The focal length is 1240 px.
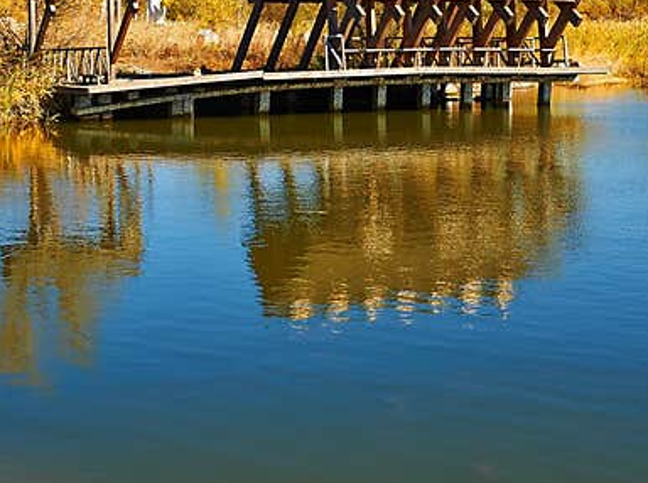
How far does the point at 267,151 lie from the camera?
65.6 feet

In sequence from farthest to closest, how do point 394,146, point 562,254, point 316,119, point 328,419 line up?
point 316,119, point 394,146, point 562,254, point 328,419

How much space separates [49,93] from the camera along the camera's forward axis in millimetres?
22540

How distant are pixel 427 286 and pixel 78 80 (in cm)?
1404

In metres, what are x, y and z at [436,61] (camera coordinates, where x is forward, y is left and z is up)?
(27.56, -2.46, 3.97)

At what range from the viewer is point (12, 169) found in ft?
55.8

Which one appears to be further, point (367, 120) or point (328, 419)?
point (367, 120)

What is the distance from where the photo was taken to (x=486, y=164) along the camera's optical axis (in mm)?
18676

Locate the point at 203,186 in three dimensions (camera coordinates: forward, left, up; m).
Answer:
(16.07, 1.56, 0.71)

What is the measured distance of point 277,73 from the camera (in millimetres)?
24400

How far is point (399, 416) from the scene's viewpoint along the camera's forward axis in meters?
7.28

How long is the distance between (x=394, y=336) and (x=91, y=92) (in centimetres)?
1426

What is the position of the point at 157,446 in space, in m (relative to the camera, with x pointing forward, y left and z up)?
(6.69, 0.89, -1.09)

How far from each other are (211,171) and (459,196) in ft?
12.8

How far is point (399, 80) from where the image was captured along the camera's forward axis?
2591cm

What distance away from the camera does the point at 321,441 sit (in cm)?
685

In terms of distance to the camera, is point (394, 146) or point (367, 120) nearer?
point (394, 146)

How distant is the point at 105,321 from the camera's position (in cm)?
922

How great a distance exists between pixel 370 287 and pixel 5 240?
3954mm

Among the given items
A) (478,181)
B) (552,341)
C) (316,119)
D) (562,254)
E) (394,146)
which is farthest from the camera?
(316,119)

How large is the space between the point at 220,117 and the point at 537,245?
44.5 feet

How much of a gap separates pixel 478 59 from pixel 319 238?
18.3m

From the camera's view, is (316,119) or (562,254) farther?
(316,119)
